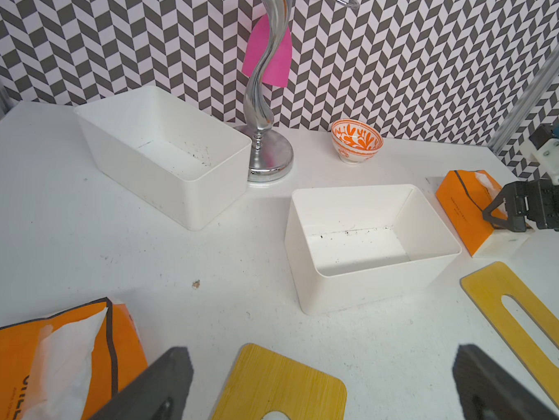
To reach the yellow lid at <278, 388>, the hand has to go left.
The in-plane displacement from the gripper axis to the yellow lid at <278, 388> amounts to 0.04 m to the left and 0.22 m down.
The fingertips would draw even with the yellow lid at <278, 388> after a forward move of 0.12 m.
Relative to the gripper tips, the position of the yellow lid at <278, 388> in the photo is lower.
